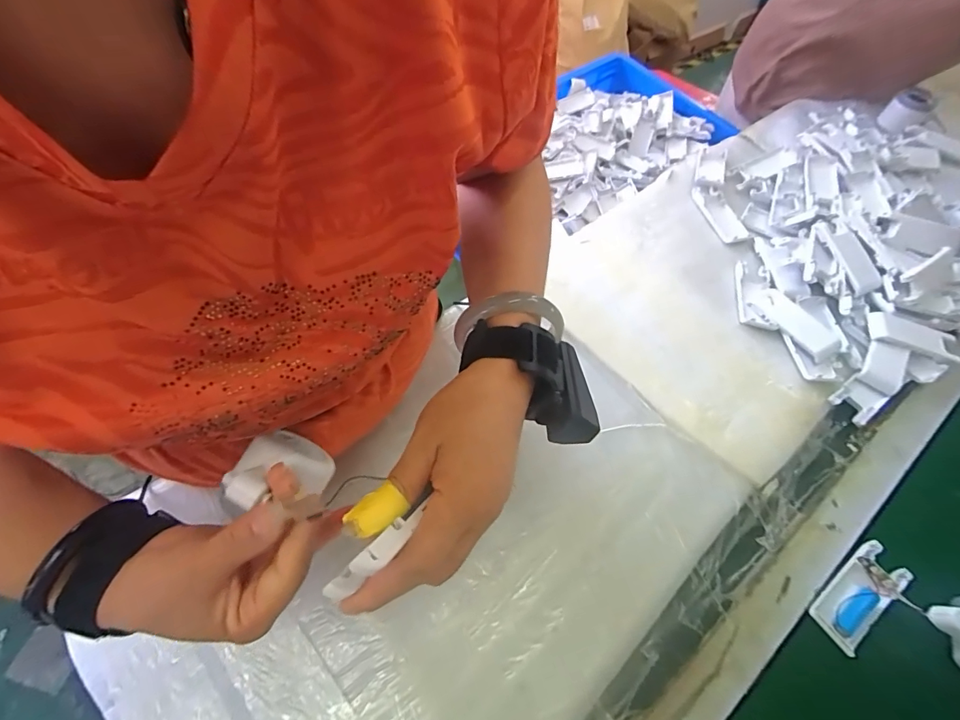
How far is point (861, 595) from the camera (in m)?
0.39
